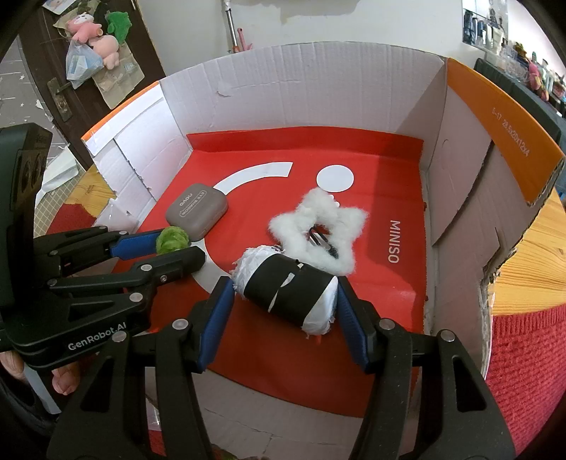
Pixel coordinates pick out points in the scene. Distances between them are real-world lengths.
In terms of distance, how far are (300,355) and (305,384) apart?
0.056 ft

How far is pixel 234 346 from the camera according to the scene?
114mm

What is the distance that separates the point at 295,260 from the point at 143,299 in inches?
3.23

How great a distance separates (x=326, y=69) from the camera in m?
0.137

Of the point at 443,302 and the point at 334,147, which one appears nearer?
the point at 443,302

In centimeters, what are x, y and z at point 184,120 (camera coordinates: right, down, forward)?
(-11.3, -12.4, 21.5)

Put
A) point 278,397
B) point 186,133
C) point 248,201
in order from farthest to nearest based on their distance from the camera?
point 186,133 → point 248,201 → point 278,397

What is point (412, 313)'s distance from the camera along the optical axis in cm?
10.3

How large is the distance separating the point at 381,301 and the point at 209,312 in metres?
0.094

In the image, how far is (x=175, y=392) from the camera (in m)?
0.041

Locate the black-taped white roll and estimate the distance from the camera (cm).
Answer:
(287, 288), 10.6 cm

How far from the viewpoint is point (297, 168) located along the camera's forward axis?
0.195m

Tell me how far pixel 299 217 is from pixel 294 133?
96 millimetres

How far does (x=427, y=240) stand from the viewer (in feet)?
0.423

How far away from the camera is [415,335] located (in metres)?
0.067

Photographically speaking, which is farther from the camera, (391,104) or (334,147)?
(334,147)

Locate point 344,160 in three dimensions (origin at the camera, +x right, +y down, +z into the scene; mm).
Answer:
(58, -60, 187)

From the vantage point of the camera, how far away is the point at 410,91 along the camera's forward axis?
0.120 metres
